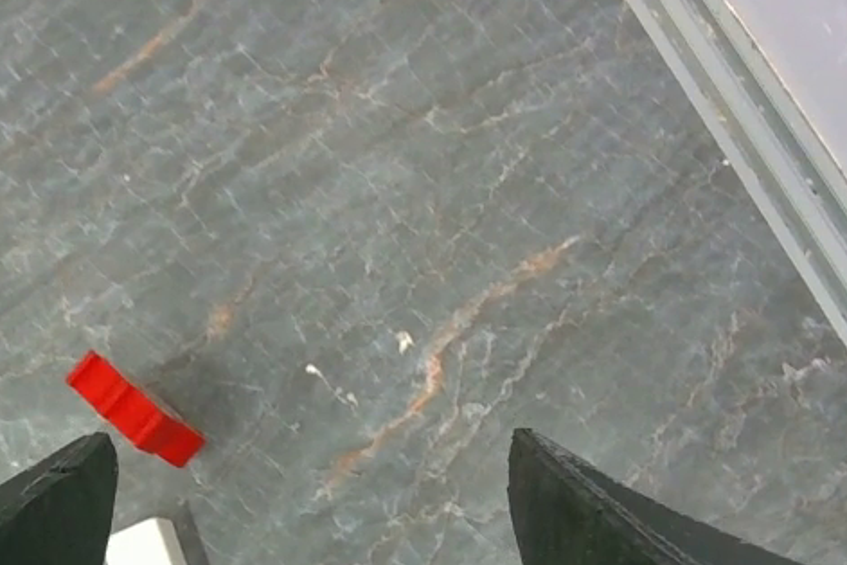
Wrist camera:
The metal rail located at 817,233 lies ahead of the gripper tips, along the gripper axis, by 20.0 centimetres.
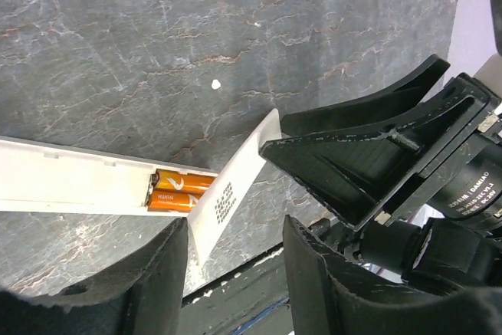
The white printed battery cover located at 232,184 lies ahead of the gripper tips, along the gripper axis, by 4.2 centimetres.
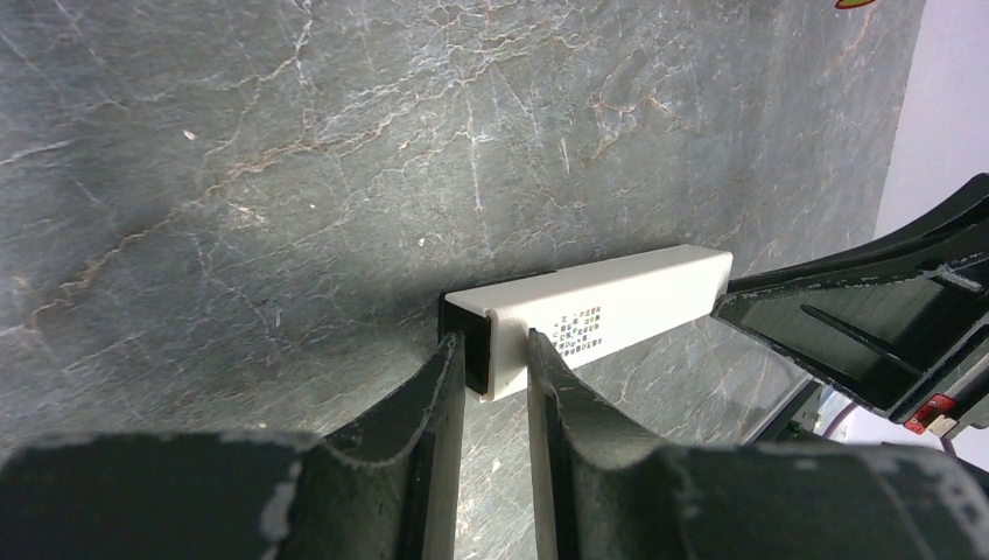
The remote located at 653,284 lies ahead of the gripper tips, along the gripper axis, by 4.1 centimetres.
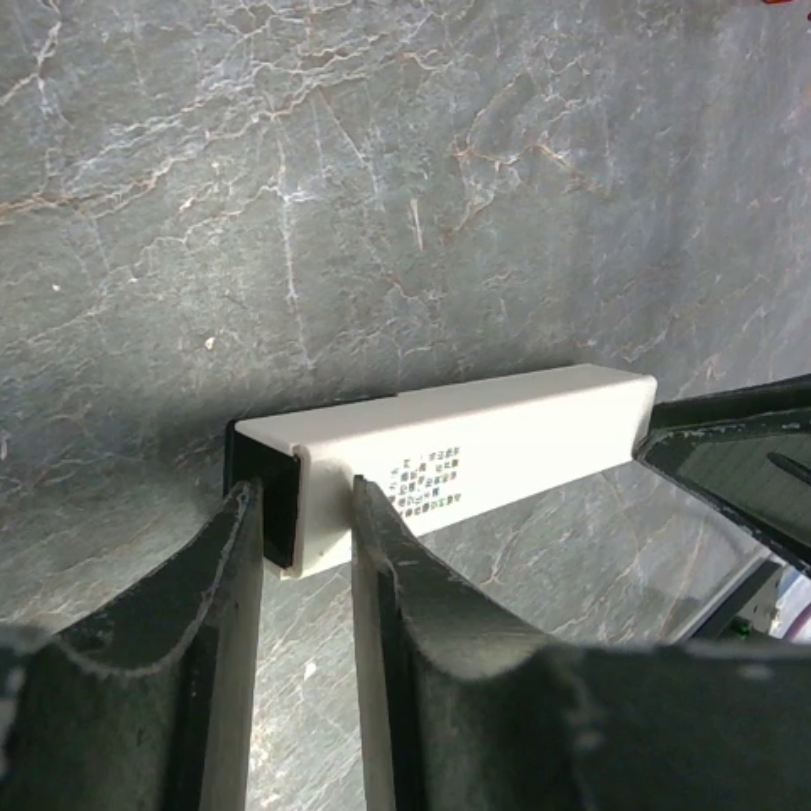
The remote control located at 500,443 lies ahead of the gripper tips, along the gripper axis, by 2.9 centimetres.
